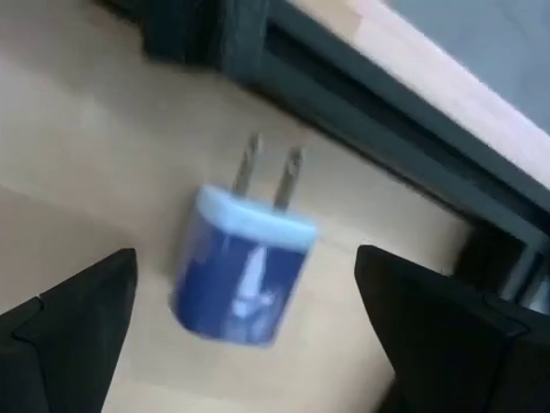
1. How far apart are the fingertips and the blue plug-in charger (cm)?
roughly 2.4 cm
